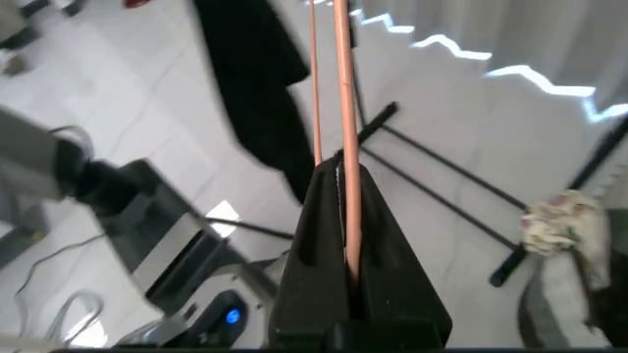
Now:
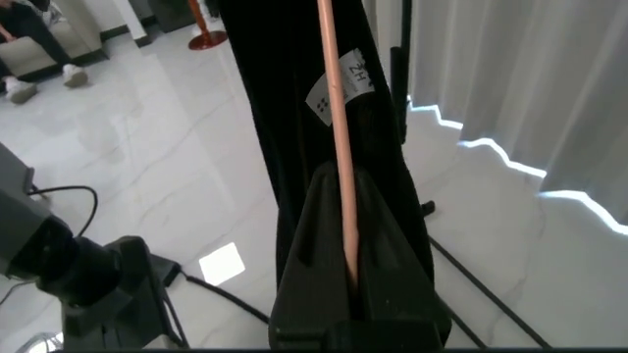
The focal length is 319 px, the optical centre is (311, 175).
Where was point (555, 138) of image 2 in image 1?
[492, 19]
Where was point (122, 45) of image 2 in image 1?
[50, 18]
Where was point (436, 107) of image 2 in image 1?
[386, 16]
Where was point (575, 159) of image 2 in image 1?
[511, 34]
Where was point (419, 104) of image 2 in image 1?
[369, 16]
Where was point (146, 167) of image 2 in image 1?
[119, 135]
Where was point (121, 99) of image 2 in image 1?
[69, 77]
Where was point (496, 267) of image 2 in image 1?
[456, 145]
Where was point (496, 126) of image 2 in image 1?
[442, 22]
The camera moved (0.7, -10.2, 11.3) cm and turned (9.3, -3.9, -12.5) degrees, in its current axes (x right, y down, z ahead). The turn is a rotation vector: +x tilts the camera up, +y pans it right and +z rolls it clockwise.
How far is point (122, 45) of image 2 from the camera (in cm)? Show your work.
In image 1: (50, 18)
Lens distortion: small
Without the rotation = (50, 18) rotated by (-9.3, 3.9, 12.5) degrees = (131, 40)
Disparity in x = 131 − 122 = 9 px, too small to triangulate
Depth by eye ≈ 341.8 cm
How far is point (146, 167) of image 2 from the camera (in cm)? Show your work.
In image 1: (119, 135)
Lens distortion: small
Without the rotation = (119, 135) rotated by (-9.3, 3.9, 12.5) degrees = (157, 151)
Disparity in y = 151 − 167 = -16 px
Pixels from centre = 151 − 175 = -24 px
Depth = (focal length × move down − pixels from centre × move ahead) / disparity = (319 × (-10.2) − (-24) × 11.3) / (-16) = (-3253.8 − (-271.2)) / (-16) = -2982.6 / (-16) = 186.4 cm
